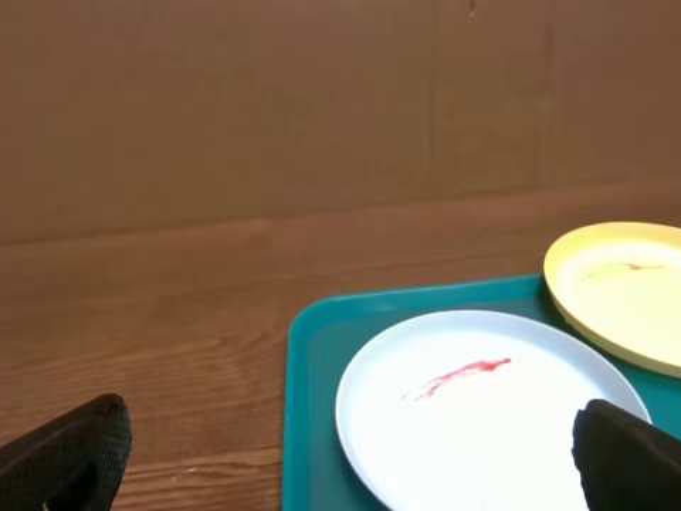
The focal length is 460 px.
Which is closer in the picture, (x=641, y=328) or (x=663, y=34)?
(x=641, y=328)

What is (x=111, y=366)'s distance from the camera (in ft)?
1.233

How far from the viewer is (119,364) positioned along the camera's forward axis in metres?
0.378

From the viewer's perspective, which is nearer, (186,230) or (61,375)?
(61,375)

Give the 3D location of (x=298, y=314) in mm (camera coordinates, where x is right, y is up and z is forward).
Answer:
(-35, -49, 386)

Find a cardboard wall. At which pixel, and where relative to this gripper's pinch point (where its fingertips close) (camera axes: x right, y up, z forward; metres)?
[322,98], offset (-0.023, 0.224, 0.464)

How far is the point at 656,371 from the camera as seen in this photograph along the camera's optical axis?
0.307 meters

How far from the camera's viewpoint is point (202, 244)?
22.00 inches

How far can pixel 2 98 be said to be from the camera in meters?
0.531

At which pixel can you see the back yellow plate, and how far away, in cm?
(671, 295), 37.5 cm

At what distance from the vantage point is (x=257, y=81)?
0.544 metres

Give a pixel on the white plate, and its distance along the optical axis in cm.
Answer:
(494, 412), 29.7 cm

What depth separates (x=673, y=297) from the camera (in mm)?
373

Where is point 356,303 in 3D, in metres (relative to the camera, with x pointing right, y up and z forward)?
(0.014, -0.041, 0.402)

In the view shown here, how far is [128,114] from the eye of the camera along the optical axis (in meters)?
0.549

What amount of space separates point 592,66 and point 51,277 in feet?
2.272

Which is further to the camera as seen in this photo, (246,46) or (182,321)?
(246,46)

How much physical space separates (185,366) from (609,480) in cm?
33.8

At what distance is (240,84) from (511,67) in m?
0.330

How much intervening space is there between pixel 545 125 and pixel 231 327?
0.474 m
